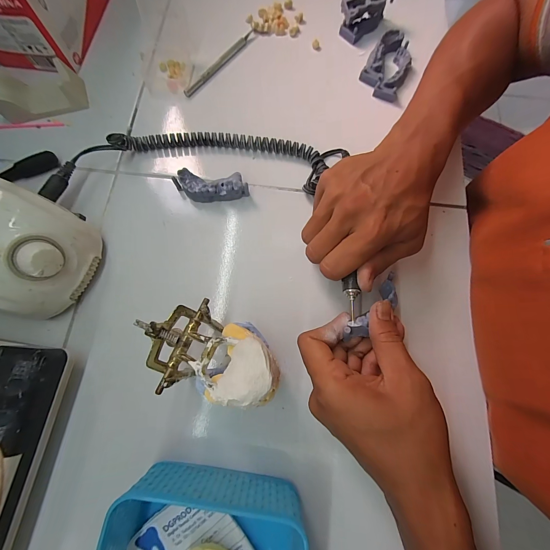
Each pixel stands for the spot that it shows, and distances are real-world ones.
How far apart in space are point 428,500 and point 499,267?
0.190 metres

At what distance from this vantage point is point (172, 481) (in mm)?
206

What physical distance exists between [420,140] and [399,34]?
22.7 centimetres

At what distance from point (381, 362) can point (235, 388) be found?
0.368 feet

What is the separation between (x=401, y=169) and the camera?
0.238 metres

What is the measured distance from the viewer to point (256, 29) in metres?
0.377

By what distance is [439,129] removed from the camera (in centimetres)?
24.9

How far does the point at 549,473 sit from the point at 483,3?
16.90 inches

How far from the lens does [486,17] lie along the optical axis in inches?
11.07

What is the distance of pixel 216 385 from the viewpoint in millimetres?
197

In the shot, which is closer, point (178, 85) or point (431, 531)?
point (431, 531)

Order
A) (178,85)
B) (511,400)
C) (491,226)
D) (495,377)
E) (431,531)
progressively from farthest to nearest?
(178,85)
(491,226)
(495,377)
(511,400)
(431,531)

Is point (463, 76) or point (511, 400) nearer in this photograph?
point (511, 400)

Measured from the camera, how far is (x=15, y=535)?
0.205 meters

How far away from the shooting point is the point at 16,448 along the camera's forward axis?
20.0cm

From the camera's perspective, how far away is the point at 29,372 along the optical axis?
8.16 inches

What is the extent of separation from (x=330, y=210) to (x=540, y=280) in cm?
16.1

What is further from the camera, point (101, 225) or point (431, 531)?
point (101, 225)

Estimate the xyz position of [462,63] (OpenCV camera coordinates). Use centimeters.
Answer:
(18.8, -21.2, 27.6)

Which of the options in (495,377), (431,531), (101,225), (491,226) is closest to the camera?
(431,531)

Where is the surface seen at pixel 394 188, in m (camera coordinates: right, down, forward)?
(0.101, -0.073, 0.231)

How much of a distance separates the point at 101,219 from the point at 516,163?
0.410m

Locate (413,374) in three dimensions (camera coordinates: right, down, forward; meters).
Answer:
(0.101, 0.072, 0.199)
